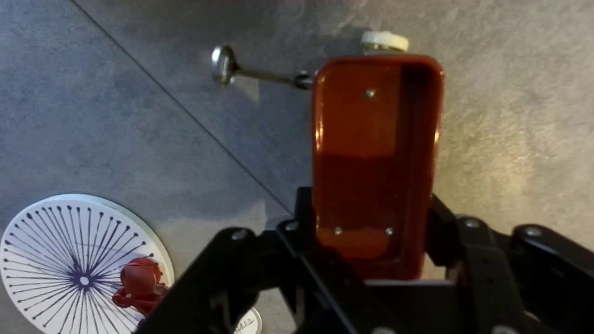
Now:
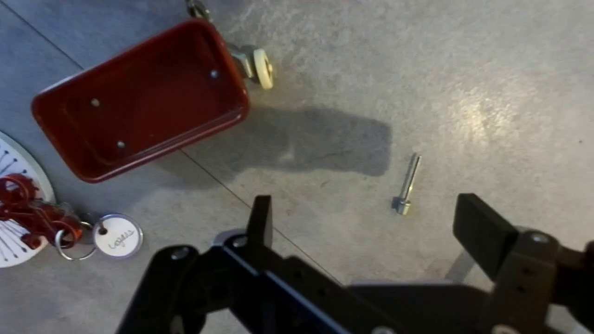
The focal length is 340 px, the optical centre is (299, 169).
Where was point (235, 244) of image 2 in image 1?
on the gripper
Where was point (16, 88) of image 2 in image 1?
[155, 170]
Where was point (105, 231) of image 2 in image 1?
hidden
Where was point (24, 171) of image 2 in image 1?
[151, 255]
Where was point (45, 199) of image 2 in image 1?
[168, 284]
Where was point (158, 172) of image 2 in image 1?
hidden
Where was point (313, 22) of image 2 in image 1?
[487, 123]
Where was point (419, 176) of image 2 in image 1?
hidden
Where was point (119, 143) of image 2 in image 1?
hidden
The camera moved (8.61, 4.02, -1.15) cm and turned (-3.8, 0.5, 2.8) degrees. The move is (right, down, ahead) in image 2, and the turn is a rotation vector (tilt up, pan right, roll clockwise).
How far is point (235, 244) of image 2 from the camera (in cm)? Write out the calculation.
In image 1: it moves with the camera, so can't triangulate
Estimated depth ≈ 11.3 cm
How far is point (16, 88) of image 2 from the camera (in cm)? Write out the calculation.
In image 1: (155, 170)
Lens distortion: small
Without the rotation = (155, 170) rotated by (3.8, -0.5, -2.8) degrees = (151, 155)
Disparity in x = 151 - 16 = 135 px
Pixels from centre = 151 - 299 = -148 px
Depth = (focal length * move right - pixels from centre * move ahead) / disparity = (340 * 8.61 - (-148) * (-1.15)) / 135 = (2927.4 - 170.2) / 135 = 2757.2 / 135 = 20.4 cm
